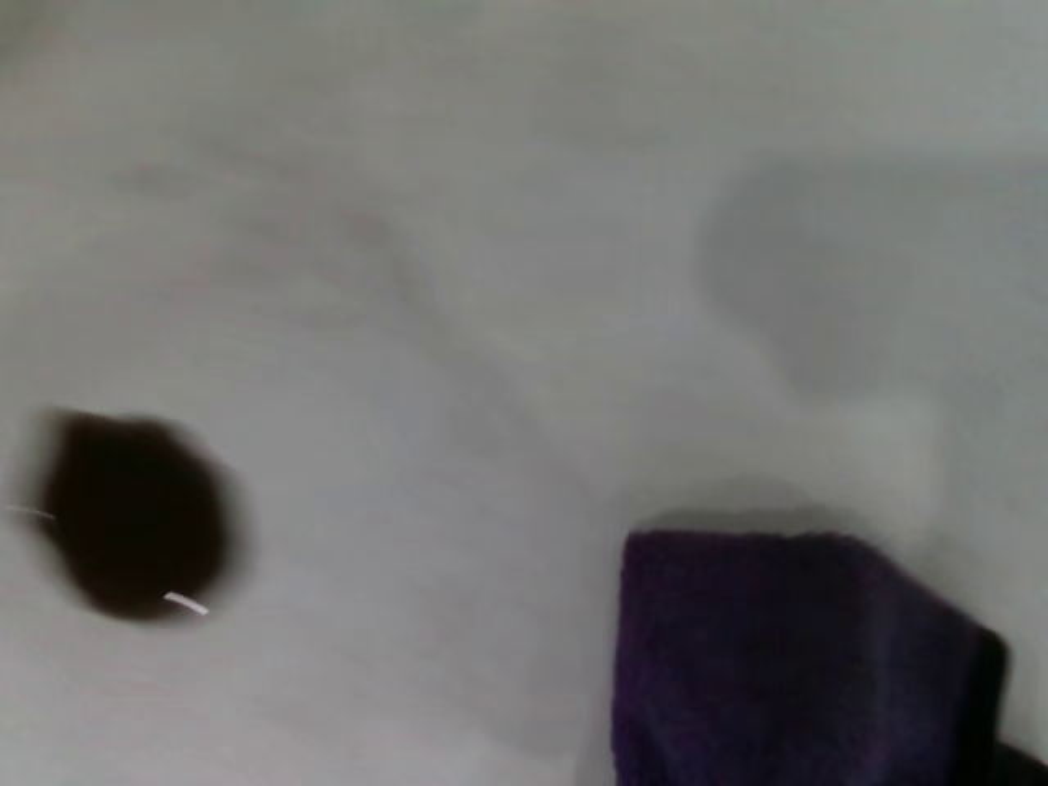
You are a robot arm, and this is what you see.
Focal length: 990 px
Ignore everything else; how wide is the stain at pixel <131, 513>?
4.8 cm
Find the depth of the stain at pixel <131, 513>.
23.7 cm
